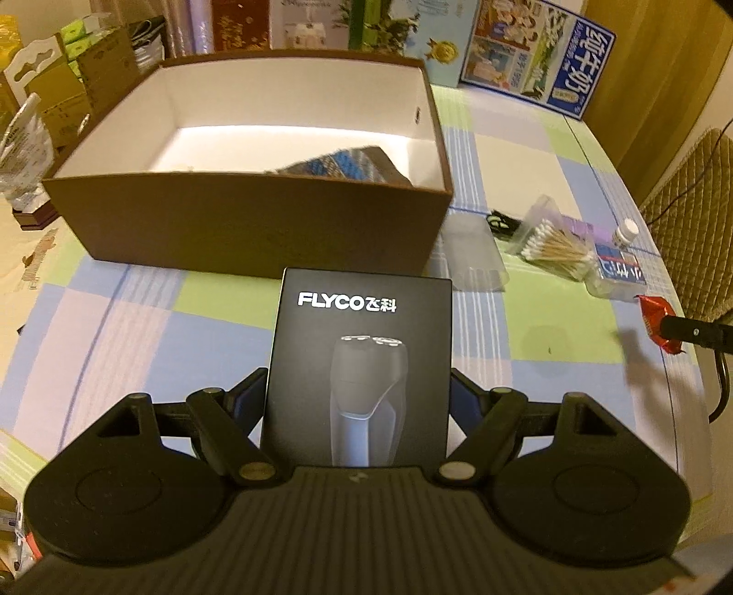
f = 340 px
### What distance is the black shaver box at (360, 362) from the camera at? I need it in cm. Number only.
12.5

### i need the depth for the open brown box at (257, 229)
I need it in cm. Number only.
23.3

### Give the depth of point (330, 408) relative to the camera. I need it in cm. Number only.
12.1

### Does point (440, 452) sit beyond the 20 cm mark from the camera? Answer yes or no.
No.

